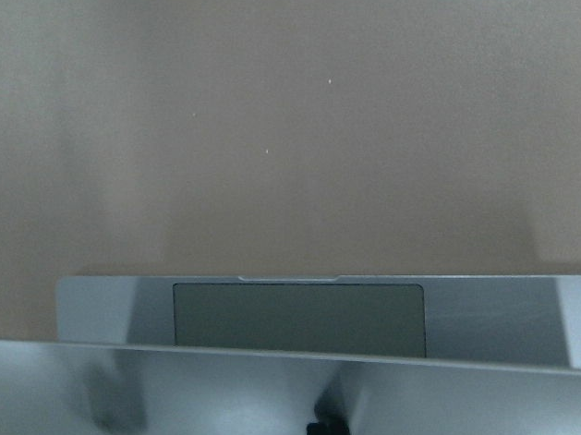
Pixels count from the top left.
**Question:** Where along the depth axis is the point at (454, 351), counting from the camera? A rough figure will do. Spell it out.
**Answer:** Twenty-one centimetres

**Question:** Where along the depth axis is the point at (229, 335), counting from the camera? A rough figure will do. Spell it out.
**Answer:** Twenty-four centimetres

**Question:** Where along the depth axis is the point at (214, 191), counting from the camera? A rough figure will do. Spell it out.
**Answer:** Twenty-five centimetres

**Question:** Where along the depth axis is the point at (257, 106), counting from the camera? A rough figure will do. Spell it out.
**Answer:** Twenty-four centimetres

**Question:** Where along the depth axis is the point at (394, 326), counting from the camera? A rough figure will do. Spell it out.
**Answer:** Twenty-one centimetres

**Question:** Where along the depth axis is the point at (323, 208), counting from the camera? A rough figure will do. Spell it out.
**Answer:** Twenty-three centimetres

**Question:** What distance is the point at (438, 389) from the camera at? A rough figure will do. Spell it out.
**Answer:** Fourteen centimetres

**Question:** Can you measure the point at (229, 335) to the point at (454, 351)? A rough figure will do. Spell it out.
**Answer:** Twelve centimetres

